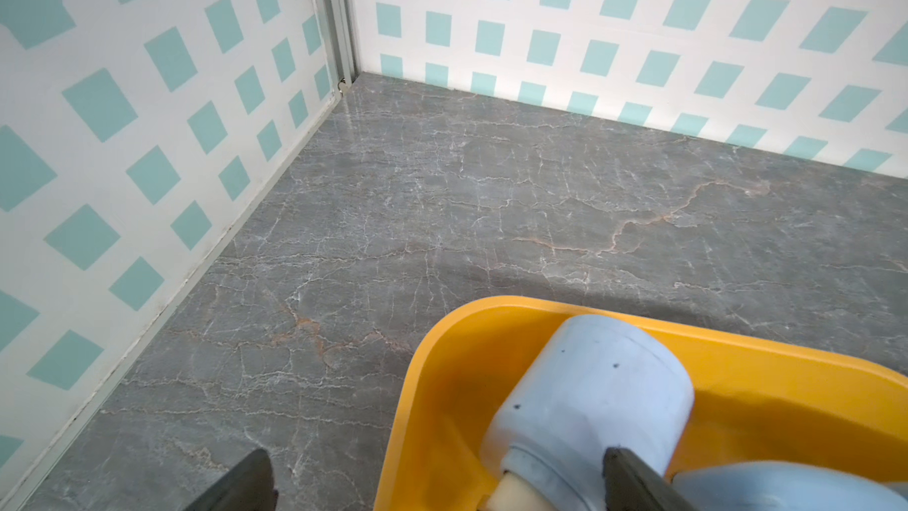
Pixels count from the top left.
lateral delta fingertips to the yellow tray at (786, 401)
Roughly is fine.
Around 179 mm to the right.

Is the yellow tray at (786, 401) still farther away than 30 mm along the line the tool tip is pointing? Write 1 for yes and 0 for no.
1

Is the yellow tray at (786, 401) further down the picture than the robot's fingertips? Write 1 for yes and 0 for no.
0.

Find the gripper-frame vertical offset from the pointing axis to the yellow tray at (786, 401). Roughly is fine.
Move 39 mm down.

